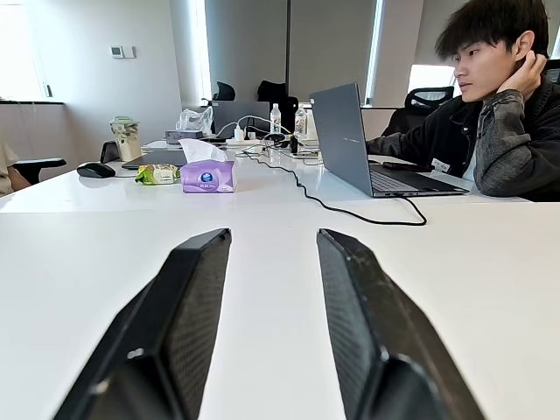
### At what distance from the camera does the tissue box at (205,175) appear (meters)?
0.645 m.

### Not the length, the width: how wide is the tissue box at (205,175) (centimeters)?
7.6 cm.

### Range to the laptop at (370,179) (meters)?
0.619 m.

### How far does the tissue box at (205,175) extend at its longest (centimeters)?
12.7 cm.

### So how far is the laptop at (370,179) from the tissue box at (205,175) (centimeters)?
39.6 cm.

